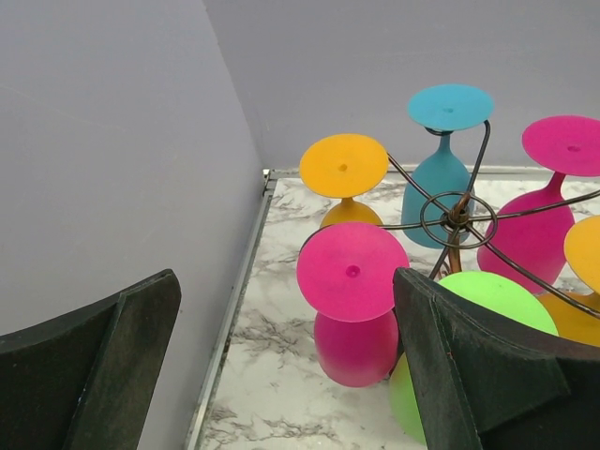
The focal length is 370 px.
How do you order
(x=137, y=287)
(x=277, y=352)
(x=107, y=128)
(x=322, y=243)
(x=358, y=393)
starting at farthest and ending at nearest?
(x=277, y=352)
(x=358, y=393)
(x=107, y=128)
(x=322, y=243)
(x=137, y=287)

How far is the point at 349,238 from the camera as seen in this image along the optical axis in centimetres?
25.7

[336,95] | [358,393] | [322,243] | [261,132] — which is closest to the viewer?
[322,243]

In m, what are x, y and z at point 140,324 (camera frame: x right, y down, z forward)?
(-0.050, 0.029, 0.112)

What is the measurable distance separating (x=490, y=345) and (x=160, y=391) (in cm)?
50.3

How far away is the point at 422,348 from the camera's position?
0.115m

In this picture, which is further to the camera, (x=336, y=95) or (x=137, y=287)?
(x=336, y=95)

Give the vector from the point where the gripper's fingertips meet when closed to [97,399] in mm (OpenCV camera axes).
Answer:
(-43, 23, -61)

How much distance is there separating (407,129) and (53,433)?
719mm

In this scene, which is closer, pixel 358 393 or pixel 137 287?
pixel 137 287

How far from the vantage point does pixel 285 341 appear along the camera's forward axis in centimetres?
58.0

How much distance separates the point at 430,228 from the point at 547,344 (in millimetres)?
229

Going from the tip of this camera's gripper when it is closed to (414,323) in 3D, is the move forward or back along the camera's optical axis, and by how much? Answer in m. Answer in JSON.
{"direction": "back", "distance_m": 0.026}

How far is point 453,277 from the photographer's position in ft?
0.750

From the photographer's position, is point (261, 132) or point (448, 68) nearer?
point (448, 68)

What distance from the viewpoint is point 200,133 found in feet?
1.860

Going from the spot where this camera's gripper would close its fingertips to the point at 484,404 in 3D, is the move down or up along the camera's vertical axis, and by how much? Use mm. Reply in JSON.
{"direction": "down", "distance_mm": 18}

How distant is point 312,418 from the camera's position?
50.6cm

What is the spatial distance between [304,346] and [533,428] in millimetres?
529

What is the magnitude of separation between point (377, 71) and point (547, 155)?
402 millimetres

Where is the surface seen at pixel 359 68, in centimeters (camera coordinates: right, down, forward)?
(9.6, -27.6, 62.6)

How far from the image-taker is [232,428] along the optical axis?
0.515 m

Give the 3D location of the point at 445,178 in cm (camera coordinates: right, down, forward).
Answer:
(14.6, -5.3, 37.7)

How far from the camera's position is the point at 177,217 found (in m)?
0.509

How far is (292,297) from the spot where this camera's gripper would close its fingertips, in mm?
486

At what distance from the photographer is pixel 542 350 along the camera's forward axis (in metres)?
0.067

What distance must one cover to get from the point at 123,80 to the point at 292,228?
39.8 centimetres
